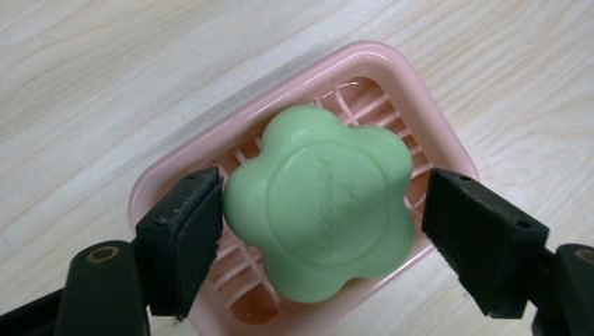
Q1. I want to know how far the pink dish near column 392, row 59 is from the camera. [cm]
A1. 11.9cm

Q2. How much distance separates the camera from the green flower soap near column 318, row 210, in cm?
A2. 9.3cm

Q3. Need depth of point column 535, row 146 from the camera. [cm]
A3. 15.7cm

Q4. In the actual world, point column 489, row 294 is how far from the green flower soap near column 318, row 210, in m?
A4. 0.048m

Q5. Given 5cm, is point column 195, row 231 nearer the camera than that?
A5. no

